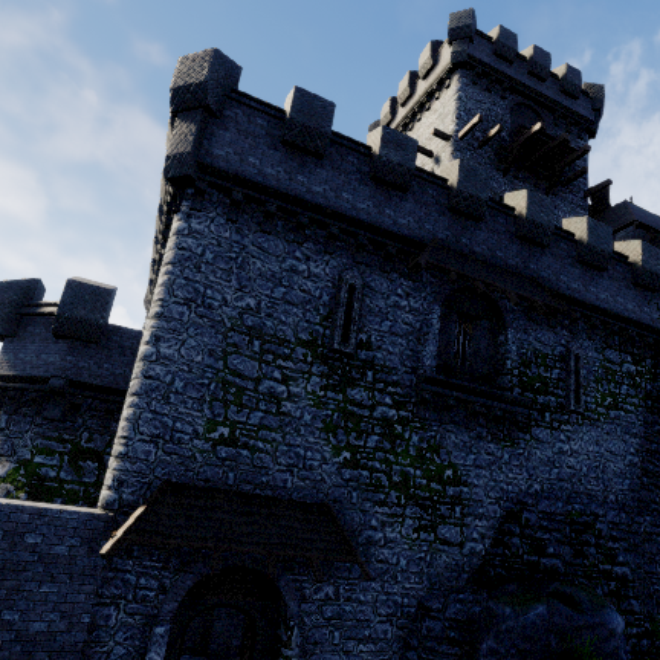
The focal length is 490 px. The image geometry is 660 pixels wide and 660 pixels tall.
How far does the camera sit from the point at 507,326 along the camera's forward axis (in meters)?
17.1

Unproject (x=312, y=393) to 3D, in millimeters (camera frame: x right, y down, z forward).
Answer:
(-497, 1804, 13810)

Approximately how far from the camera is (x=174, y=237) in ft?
44.8

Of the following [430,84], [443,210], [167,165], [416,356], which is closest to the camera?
[167,165]

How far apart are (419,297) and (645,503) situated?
11562mm

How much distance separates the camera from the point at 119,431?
1214 cm

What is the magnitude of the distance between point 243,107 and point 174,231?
4.33 m

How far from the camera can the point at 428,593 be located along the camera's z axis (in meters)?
13.6

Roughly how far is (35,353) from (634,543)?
69.9 ft

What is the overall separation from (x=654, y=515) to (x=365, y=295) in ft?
44.3

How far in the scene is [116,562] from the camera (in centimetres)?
1102

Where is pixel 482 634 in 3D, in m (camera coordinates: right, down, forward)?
(4.00, 8.03, 12.44)

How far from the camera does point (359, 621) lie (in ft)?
41.7

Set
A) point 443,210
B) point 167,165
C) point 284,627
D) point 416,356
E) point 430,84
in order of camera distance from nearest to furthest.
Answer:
1. point 284,627
2. point 167,165
3. point 416,356
4. point 443,210
5. point 430,84

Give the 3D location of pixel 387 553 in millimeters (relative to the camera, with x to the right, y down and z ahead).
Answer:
(1609, 6296, 13448)

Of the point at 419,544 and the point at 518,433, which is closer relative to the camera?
the point at 419,544

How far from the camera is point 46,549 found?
10.5 m

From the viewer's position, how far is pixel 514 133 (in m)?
28.5

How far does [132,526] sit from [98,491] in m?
5.69

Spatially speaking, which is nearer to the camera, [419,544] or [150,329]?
[150,329]

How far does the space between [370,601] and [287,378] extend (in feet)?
21.2

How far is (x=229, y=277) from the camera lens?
13.8 m

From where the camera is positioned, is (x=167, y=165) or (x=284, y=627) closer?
(x=284, y=627)
